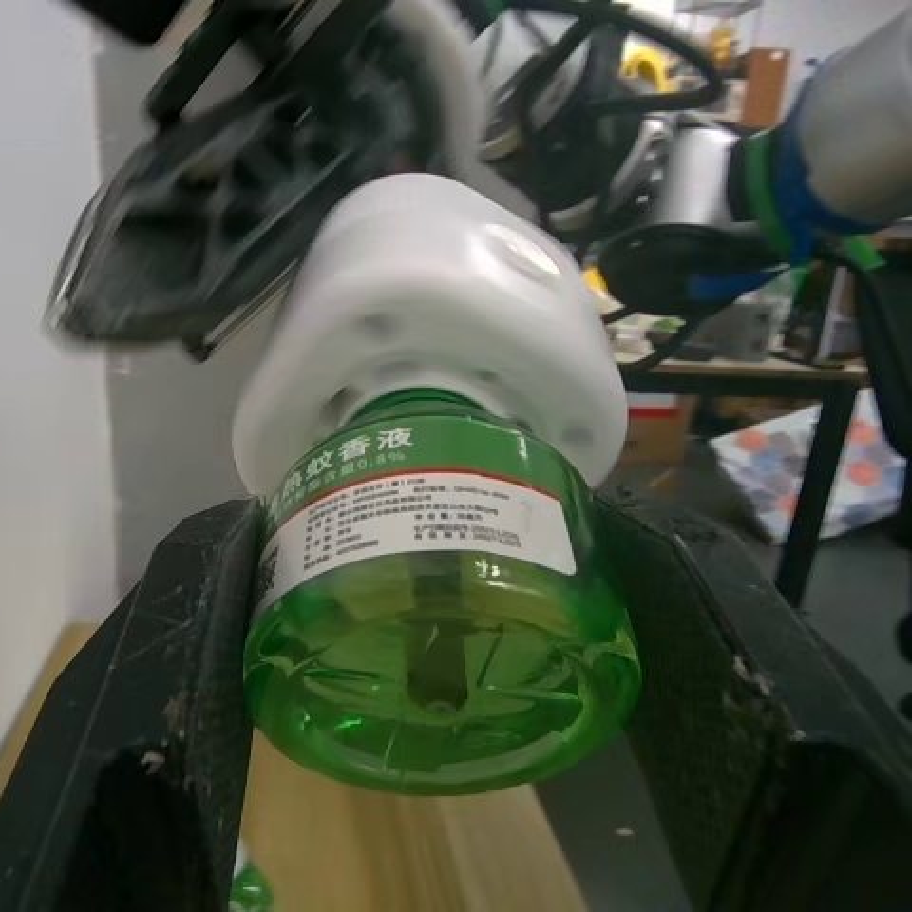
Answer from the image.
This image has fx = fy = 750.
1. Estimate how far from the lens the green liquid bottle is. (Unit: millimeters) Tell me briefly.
Depth: 67 mm.
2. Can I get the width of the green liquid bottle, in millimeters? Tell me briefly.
Approximately 36 mm.
